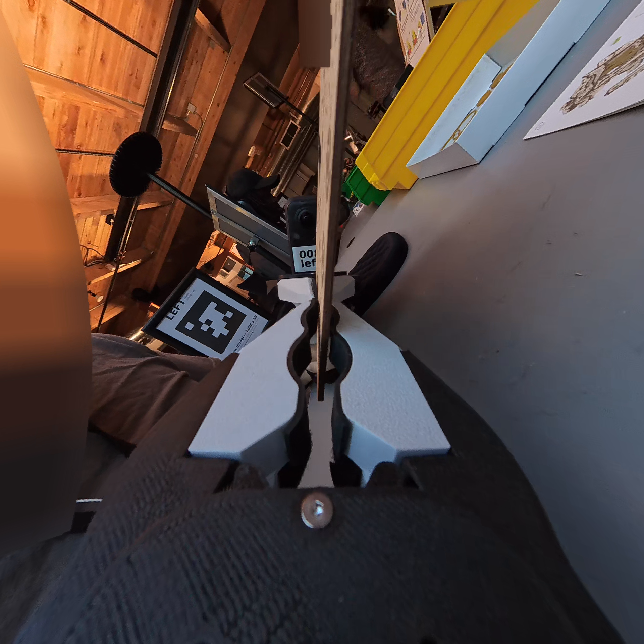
Seen from the camera, of pixel (292,402) and pixel (489,44) the further one is pixel (489,44).
As for pixel (101,25) and pixel (622,448), the farther away is pixel (101,25).
The estimated depth of pixel (564,327) from the camera is 11.0 centimetres.
The real-world distance between pixel (101,25) and pixel (124,81) is approximately 56.8 centimetres.
Along the camera's viewing axis, pixel (124,81) is 305.9 centimetres out.
